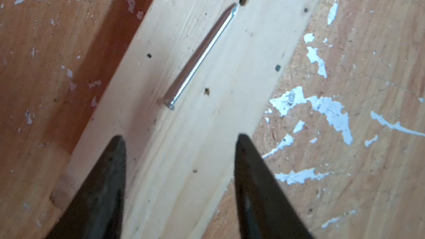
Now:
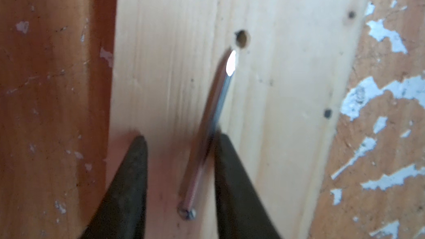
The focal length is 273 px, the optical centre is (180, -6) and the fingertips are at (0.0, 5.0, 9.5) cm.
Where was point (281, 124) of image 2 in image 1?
[249, 66]
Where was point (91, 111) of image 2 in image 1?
[98, 38]
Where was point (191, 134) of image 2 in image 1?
[191, 50]
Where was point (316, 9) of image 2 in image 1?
out of view
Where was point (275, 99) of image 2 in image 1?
[250, 46]
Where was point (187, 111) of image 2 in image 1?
[194, 34]
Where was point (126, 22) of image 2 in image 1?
out of view
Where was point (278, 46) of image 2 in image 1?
[262, 12]
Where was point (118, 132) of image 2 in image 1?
[143, 33]
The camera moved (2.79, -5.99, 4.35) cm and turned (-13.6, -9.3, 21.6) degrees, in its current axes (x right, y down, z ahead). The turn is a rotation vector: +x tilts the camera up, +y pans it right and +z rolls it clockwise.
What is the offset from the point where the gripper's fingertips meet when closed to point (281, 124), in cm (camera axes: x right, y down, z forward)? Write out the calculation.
Match in image 1: (249, 66)
Lens distortion: small
Corrected for the turn = (249, 66) rotated by (13.6, 9.3, -21.6) degrees = (306, -37)
Disparity in y = -37 - 124 = -161 px
Pixels from centre = -37 - (-6) = -31 px
Depth = (focal length * move down - pixels from centre * move ahead) / disparity = (273 * (-5.99) - (-31) * 4.35) / (-161) = (-1635.27 - (-134.85)) / (-161) = -1500.42 / (-161) = 9.3 cm
Right of the camera ~ 3.4 cm
Down from the camera ~ 4.1 cm
Offset = (right, down, depth) - fingertips = (3.4, 4.1, 9.3) - (0.0, 5.0, 9.5) = (3.4, -0.9, -0.2) cm
Between the fingers? maybe
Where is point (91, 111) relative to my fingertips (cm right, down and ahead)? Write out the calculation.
Match in image 1: (98, 38)
Lens distortion: small
Corrected for the turn = (98, 38) rotated by (13.6, 9.3, -21.6) degrees = (154, -9)
Disparity in y = -9 - 111 = -120 px
Pixels from centre = -9 - (-6) = -3 px
Depth = (focal length * move down - pixels from centre * move ahead) / disparity = (273 * (-5.99) - (-3) * 4.35) / (-120) = (-1635.27 - (-13.05)) / (-120) = -1622.22 / (-120) = 13.5 cm
Right of the camera ~ -4.5 cm
Down from the camera ~ 5.4 cm
Offset = (right, down, depth) - fingertips = (-4.5, 5.4, 13.5) - (0.0, 5.0, 9.5) = (-4.5, 0.4, 4.0) cm
Between the fingers? no
